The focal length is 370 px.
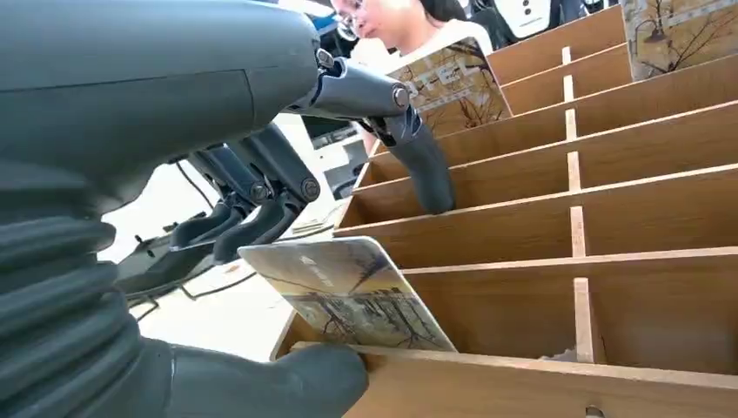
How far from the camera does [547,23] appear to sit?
1471 millimetres

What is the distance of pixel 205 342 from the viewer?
320mm

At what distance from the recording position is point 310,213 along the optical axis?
22.73 inches
